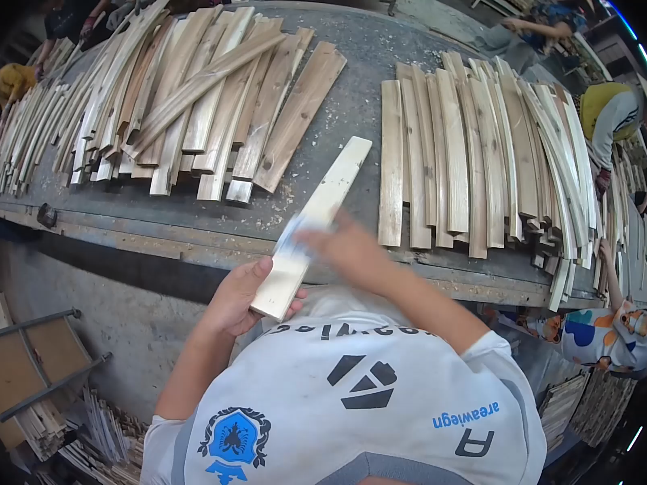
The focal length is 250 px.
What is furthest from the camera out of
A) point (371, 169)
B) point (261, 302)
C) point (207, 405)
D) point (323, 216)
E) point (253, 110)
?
point (371, 169)

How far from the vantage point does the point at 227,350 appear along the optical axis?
28.1cm

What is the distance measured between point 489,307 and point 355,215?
133.1 centimetres

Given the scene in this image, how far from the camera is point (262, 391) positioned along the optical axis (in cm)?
17.0

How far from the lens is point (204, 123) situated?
16.07 inches

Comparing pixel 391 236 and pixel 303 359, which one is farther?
pixel 391 236

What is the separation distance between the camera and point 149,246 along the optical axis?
49.3 cm

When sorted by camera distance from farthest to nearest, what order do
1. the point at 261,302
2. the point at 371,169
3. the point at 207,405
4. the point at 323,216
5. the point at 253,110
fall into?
1. the point at 371,169
2. the point at 253,110
3. the point at 323,216
4. the point at 261,302
5. the point at 207,405

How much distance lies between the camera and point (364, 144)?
21.10 inches

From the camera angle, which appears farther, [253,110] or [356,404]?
[253,110]

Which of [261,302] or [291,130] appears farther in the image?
[291,130]

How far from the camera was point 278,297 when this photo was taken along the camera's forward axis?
301 millimetres

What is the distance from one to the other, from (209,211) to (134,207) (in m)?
0.235

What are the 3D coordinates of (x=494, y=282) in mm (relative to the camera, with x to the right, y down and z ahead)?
(478, 106, 570)

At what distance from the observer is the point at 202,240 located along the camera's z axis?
51.2cm

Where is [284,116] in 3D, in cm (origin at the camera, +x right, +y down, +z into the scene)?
(-8.9, -29.4, 52.0)

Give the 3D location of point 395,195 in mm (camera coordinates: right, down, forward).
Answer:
(159, -105, 525)

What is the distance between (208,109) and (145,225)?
32.5 cm

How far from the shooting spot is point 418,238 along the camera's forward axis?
0.518 m

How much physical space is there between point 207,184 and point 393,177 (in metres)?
0.393

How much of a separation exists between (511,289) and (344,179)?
0.593 meters

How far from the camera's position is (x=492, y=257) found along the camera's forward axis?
577 millimetres

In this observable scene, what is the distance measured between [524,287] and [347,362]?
717 mm
